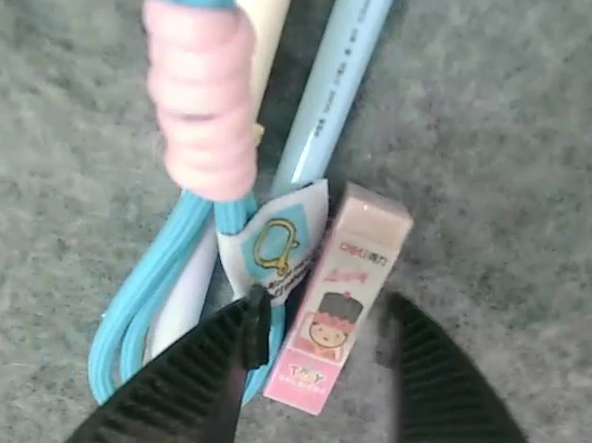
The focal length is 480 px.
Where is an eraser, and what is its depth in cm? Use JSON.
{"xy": [335, 298], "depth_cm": 12.6}
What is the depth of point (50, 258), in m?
0.132
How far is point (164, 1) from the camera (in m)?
0.079
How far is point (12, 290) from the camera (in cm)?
13.6
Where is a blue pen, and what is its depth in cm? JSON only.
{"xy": [335, 81], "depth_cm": 10.8}
